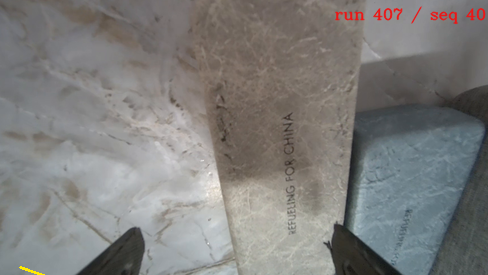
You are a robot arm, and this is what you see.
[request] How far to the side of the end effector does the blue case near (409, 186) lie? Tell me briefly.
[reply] Around 8.8cm right.
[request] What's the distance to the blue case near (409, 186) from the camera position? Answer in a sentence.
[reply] I'd say 9.7cm.
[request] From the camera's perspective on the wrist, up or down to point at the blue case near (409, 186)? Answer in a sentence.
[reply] Nudge it up.
